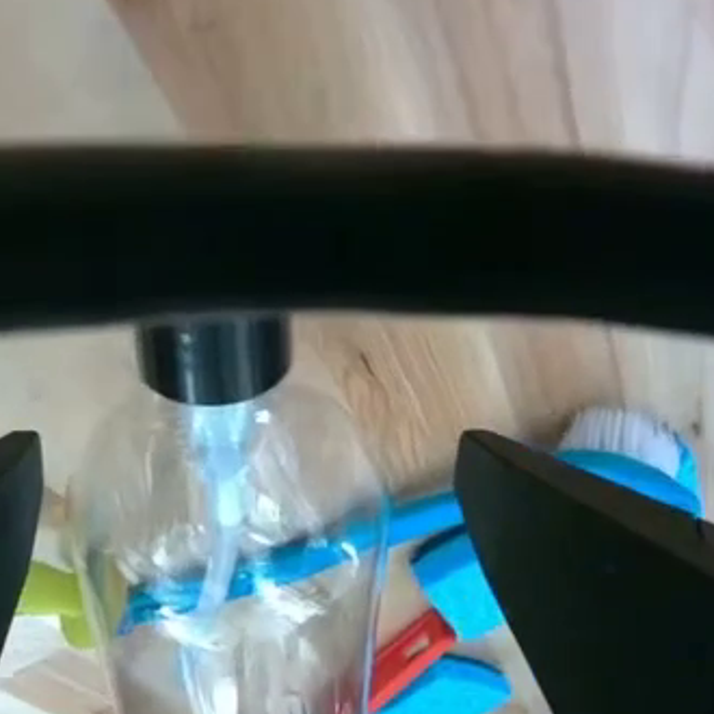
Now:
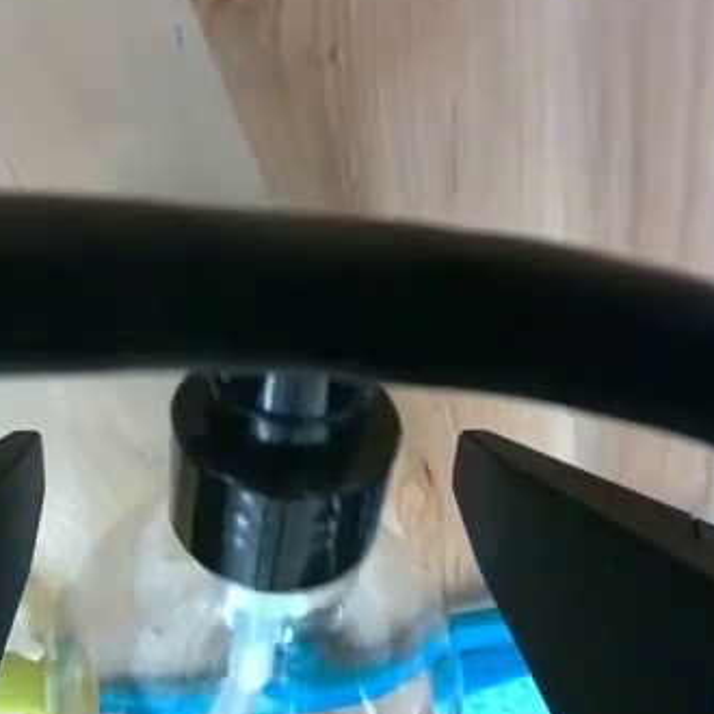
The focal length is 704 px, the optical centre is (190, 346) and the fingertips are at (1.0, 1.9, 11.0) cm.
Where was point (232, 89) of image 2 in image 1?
[145, 56]
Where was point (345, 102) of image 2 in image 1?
[228, 58]
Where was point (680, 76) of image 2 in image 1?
[473, 7]
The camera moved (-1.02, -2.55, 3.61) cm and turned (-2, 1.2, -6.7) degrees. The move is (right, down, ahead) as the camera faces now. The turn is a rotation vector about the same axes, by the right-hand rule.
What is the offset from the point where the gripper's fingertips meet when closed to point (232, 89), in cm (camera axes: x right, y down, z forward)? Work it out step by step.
Same point in image 1: (145, 56)
Lens distortion: small
Corrected for the turn = (145, 56) rotated by (2, -1.2, 6.7) degrees = (166, 22)
Disparity in y = 22 - 89 = -67 px
Pixels from centre = 22 - 346 = -324 px
Depth = (focal length * move down - pixels from centre * move ahead) / disparity = (704 * (-2.55) - (-324) * 3.61) / (-67) = (-1795.2 - (-1169.64)) / (-67) = -625.56 / (-67) = 9.3 cm
Right of the camera = (x - centre x) * depth / focal length = (232 - 190) * 9.3 / 704 = 0.6 cm
Down from the camera = (y - centre y) * depth / focal length = (89 - 346) * 9.3 / 704 = -3.4 cm
Offset = (right, down, depth) - fingertips = (0.6, -3.4, 9.3) - (1.0, 1.9, 11.0) = (-0.4, -5.3, -1.7) cm
Between the fingers? no
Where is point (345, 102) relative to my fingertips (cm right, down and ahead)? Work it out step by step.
Same point in image 1: (228, 58)
Lens distortion: small
Corrected for the turn = (228, 58) rotated by (2, -1.2, 6.7) degrees = (249, 35)
Disparity in x = 249 - 345 = -96 px
Pixels from centre = 249 - 190 = 59 px
Depth = (focal length * move right - pixels from centre * move ahead) / disparity = (704 * (-1.02) - 59 * 3.61) / (-96) = (-718.08 - 212.99) / (-96) = -931.07 / (-96) = 9.7 cm
Right of the camera = (x - centre x) * depth / focal length = (345 - 190) * 9.7 / 704 = 2.1 cm
Down from the camera = (y - centre y) * depth / focal length = (102 - 346) * 9.7 / 704 = -3.4 cm
Offset = (right, down, depth) - fingertips = (2.1, -3.4, 9.7) - (1.0, 1.9, 11.0) = (1.1, -5.3, -1.3) cm
Between the fingers? no
